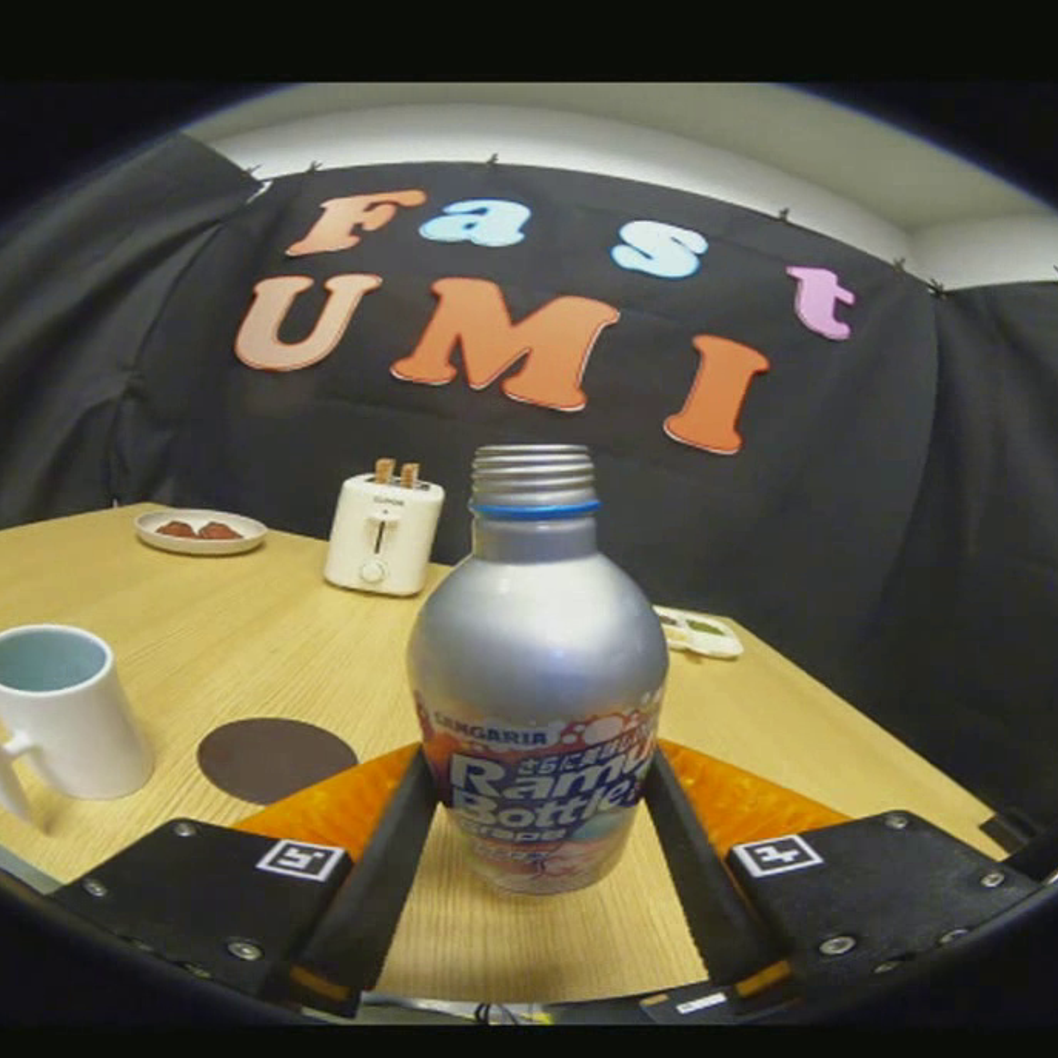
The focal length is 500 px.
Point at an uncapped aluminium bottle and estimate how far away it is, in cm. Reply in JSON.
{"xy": [536, 678], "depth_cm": 10.2}
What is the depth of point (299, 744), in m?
0.292
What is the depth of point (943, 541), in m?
0.753
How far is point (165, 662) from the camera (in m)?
0.331
